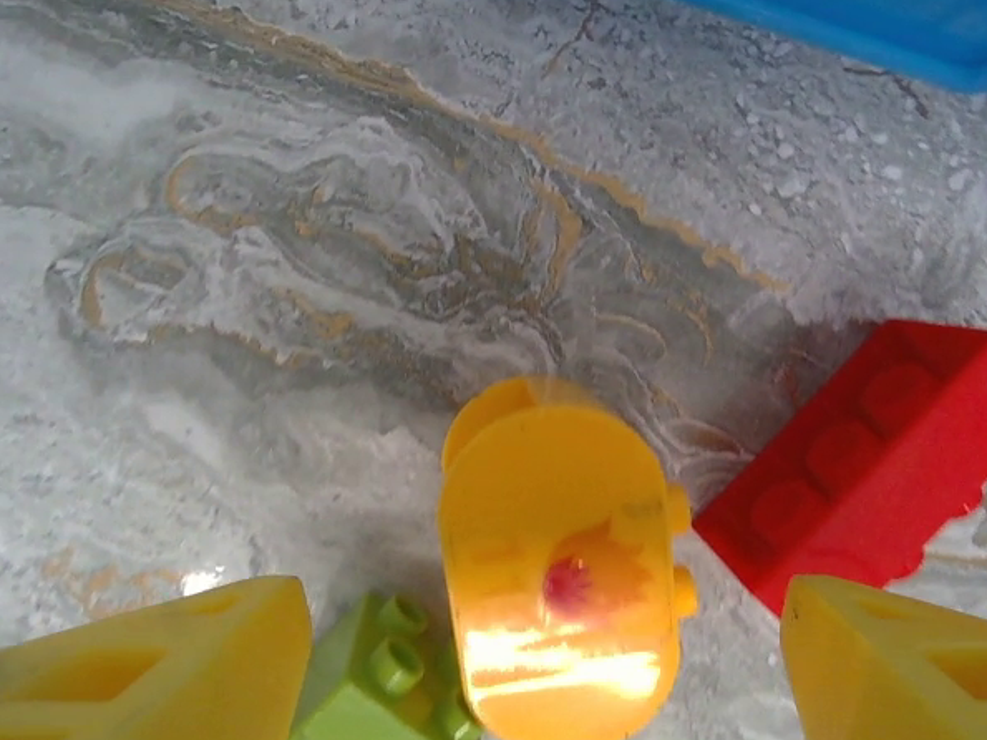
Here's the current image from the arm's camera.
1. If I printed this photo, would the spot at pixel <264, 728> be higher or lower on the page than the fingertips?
lower
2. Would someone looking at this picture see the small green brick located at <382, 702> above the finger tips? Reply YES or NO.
NO
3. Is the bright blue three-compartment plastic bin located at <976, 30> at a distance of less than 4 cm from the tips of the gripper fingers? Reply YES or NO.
NO
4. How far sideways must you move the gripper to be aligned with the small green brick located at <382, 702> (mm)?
left by 27
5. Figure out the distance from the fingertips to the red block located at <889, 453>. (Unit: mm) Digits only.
67
